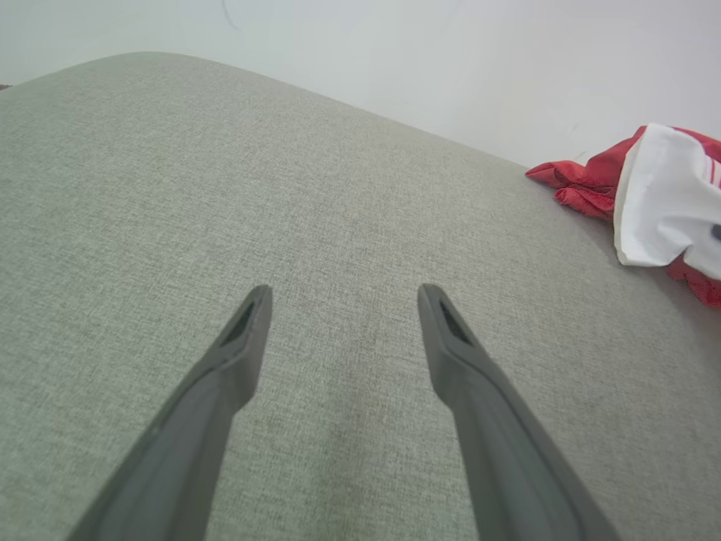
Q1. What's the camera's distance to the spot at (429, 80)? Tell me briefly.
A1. About 20.2 inches.

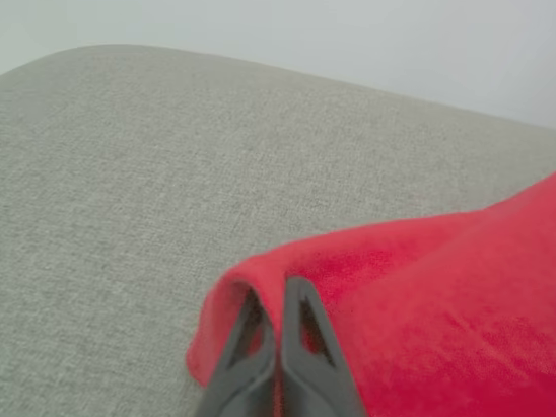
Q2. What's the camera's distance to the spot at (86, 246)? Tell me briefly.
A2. About 7.2 inches.

